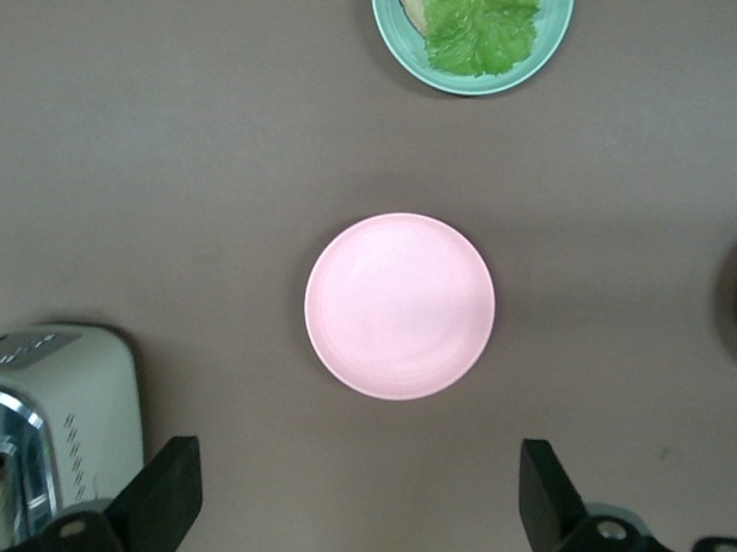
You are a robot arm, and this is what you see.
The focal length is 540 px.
> What's the camera's distance to pixel (315, 192)? Tell me briefly.
572 millimeters from the camera.
> Could you estimate how far pixel (634, 10) is from the camera? Answer in a sentence.
Its depth is about 540 millimeters.
> What's the 3D distance pixel (59, 268) to pixel (4, 306)? Answer in a sentence.
The distance is about 72 millimeters.
> Distance between pixel (514, 479) and pixel (634, 10) please
Answer in a sentence.
I'd say 532 millimeters.
